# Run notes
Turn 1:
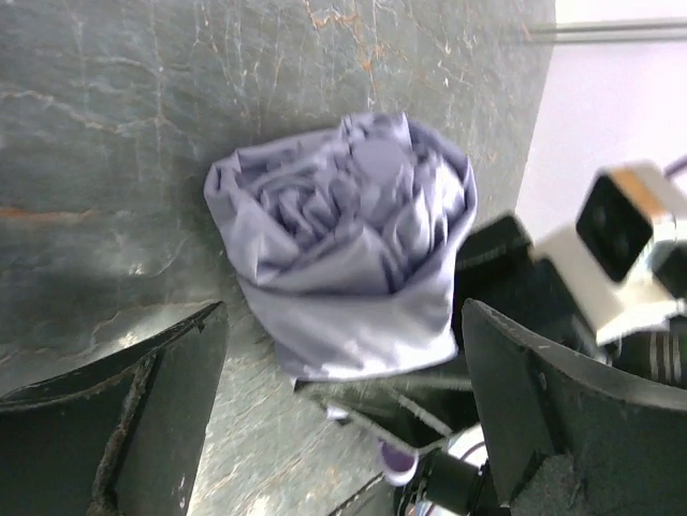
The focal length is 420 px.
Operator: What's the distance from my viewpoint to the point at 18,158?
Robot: Around 102 mm.
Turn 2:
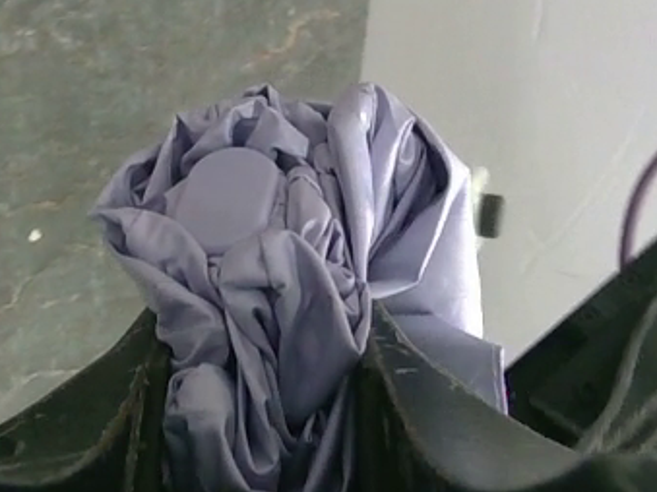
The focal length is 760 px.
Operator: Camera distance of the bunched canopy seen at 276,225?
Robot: Roughly 118 mm from the viewpoint.
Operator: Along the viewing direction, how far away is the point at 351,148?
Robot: Estimated at 128 mm.
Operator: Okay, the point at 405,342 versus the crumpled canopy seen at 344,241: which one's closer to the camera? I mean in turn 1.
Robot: The crumpled canopy seen at 344,241 is in front.
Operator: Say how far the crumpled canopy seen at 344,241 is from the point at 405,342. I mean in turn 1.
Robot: 45 mm or so.
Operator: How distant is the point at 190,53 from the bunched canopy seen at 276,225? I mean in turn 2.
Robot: ~398 mm
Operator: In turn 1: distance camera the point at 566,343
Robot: The camera is 175 mm from the point at 566,343.
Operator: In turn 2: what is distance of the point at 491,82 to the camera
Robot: Approximately 782 mm.
